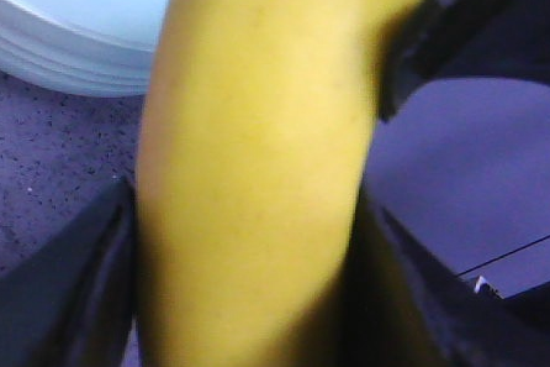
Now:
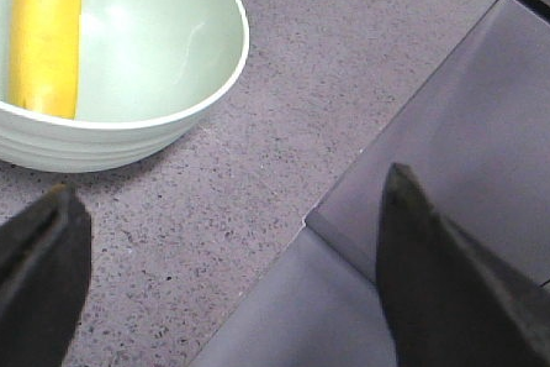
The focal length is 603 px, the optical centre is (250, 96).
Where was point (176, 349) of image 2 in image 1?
hidden
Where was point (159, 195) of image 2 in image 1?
hidden
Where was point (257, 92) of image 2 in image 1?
hidden
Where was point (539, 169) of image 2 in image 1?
[516, 149]
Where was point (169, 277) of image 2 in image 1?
hidden
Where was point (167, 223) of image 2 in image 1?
hidden
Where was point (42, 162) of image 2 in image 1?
[50, 79]
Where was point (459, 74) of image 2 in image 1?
hidden
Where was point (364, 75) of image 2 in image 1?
hidden
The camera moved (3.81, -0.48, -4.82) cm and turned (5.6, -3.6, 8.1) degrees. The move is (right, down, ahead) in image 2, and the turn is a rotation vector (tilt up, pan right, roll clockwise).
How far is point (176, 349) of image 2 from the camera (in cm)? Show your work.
Match in image 1: hidden, so can't triangulate
Depth by eye ≈ 31.7 cm
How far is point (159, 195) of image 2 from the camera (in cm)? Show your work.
Match in image 1: hidden, so can't triangulate
Depth by eye ≈ 37.4 cm
